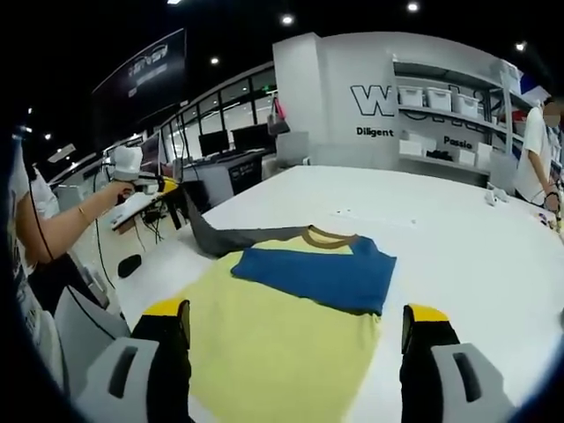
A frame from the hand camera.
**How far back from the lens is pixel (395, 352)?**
174 mm

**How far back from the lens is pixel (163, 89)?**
2856 mm

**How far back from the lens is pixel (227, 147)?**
2833 mm

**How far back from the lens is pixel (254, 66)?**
2720 mm

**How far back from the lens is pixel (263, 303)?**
286 mm

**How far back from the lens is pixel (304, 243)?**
419 mm

